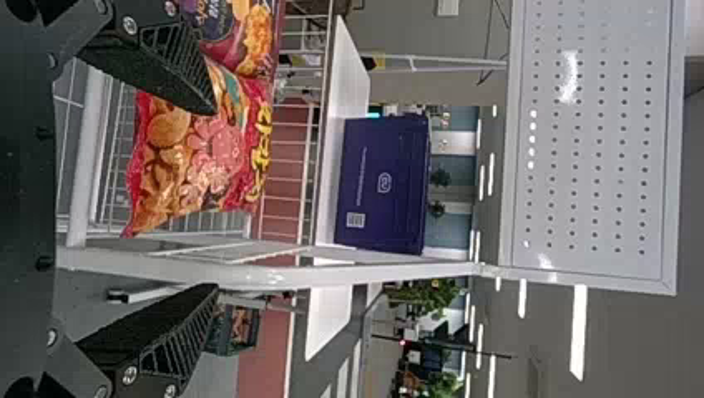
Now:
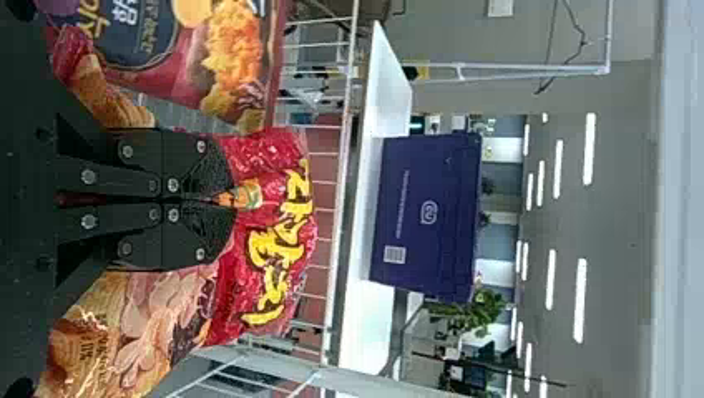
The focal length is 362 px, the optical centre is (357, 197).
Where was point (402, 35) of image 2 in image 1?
[361, 29]
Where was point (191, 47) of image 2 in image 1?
[239, 32]
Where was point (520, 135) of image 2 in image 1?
[473, 129]
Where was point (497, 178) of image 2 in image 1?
[452, 170]
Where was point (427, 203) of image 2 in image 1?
[383, 175]
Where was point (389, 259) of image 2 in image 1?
[351, 224]
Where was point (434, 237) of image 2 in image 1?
[389, 204]
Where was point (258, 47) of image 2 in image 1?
[269, 35]
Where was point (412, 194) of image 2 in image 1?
[370, 168]
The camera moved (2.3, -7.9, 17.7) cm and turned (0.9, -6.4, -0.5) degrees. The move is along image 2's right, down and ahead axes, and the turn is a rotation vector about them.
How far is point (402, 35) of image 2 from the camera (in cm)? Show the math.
Same point in image 1: (361, 29)
Lens distortion: small
Without the rotation = (361, 29) rotated by (-0.9, 6.4, 0.5) degrees = (403, 35)
Parallax in x = 403 − 402 = 1 px, too small to triangulate
Depth by eye ≈ 210.0 cm
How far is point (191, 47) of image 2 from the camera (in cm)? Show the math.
Same point in image 1: (239, 32)
Lens distortion: small
Without the rotation = (239, 32) rotated by (-0.9, 6.4, 0.5) degrees = (284, 43)
Parallax in x = 284 − 191 = 93 px
Pixels from centre = 284 − 357 = -73 px
Depth = (focal length × move right − pixels from centre × move ahead) / parallax = (362 × 2.3 − (-73) × 17.7) / 93 = (832.6 − (-1292.1)) / 93 = 2124.7 / 93 = 22.8 cm
